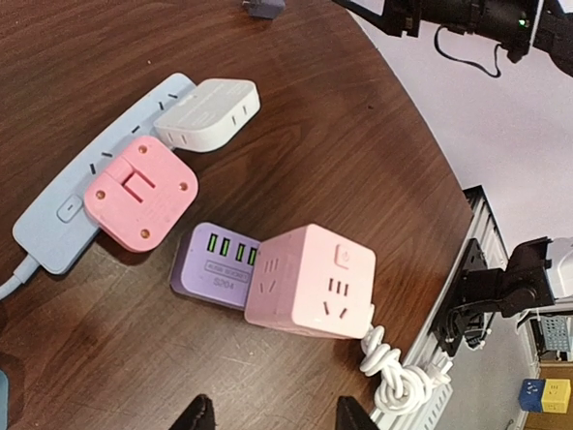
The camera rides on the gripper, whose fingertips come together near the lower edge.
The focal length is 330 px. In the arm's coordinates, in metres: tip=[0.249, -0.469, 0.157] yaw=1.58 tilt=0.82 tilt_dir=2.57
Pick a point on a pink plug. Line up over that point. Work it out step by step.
Pink plug: at (314, 276)
Going straight down, the gripper lands at: (170, 356)
Gap right in the image ≈ 0.057 m
Gap up in the image ≈ 0.053 m
Image right, in the arm's axes = (cos(yaw), sin(yaw)) = (cos(1.58), sin(1.58)) = (-0.009, 1.000)
Image up, in the arm's axes = (-sin(yaw), cos(yaw)) = (-1.000, -0.009)
Move = gap right × image right + gap up × image up = 0.057 × (-0.009, 1.000) + 0.053 × (-1.000, -0.009) = (-0.054, 0.057) m
New position = tip + move = (0.249, -0.469) + (-0.054, 0.057) = (0.195, -0.412) m
Length of the move = √((-0.054)² + 0.057²) = 0.079 m
Lined up before moving (within 0.02 m)? 0.079 ≥ 0.02, so no
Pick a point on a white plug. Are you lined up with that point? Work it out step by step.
White plug: at (212, 113)
Going straight down, the gripper lands at: (170, 356)
Gap right in the image ≈ -0.003 m
Gap up in the image ≈ 0.151 m
Image right, in the arm's axes = (cos(yaw), sin(yaw)) = (cos(1.58), sin(1.58)) = (-0.009, 1.000)
Image up, in the arm's axes = (-sin(yaw), cos(yaw)) = (-1.000, -0.009)
Move = gap right × image right + gap up × image up = -0.003 × (-0.009, 1.000) + 0.151 × (-1.000, -0.009) = (-0.151, -0.004) m
New position = tip + move = (0.249, -0.469) + (-0.151, -0.004) = (0.098, -0.473) m
Length of the move = √((-0.151)² + (-0.004)²) = 0.151 m
Lined up (within 0.02 m)? 0.151 ≥ 0.02, so no
